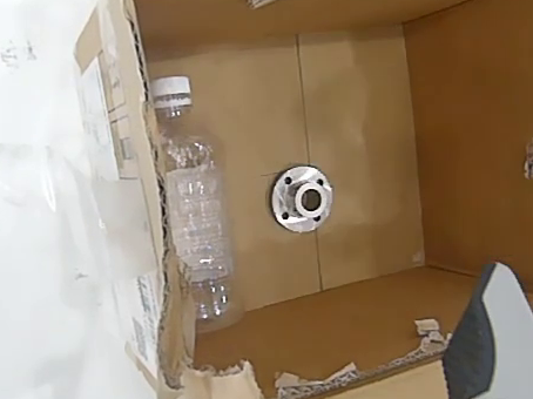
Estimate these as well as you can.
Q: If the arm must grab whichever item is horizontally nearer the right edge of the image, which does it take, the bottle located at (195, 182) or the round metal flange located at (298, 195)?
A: The round metal flange.
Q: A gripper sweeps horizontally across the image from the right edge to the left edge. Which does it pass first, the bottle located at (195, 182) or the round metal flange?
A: The round metal flange.
